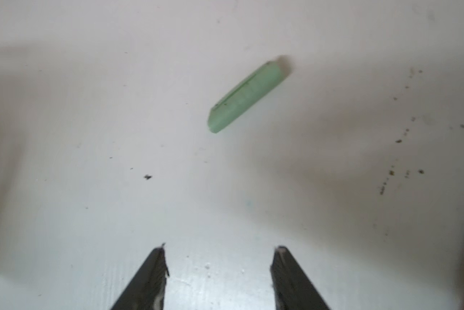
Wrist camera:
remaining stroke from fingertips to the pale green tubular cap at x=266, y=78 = 0.095 metres.
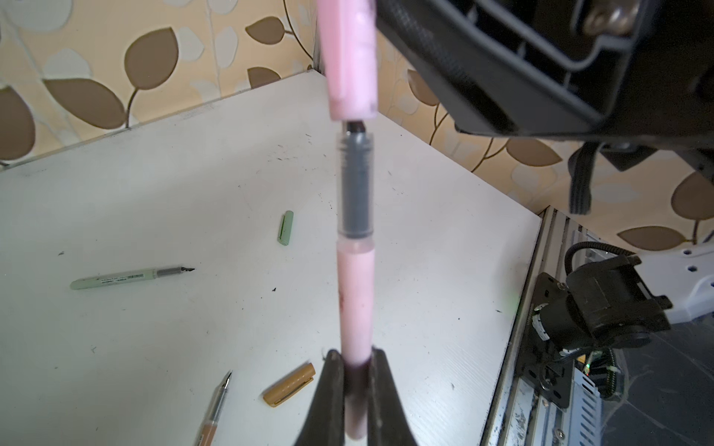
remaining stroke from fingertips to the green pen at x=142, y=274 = 0.186 metres.
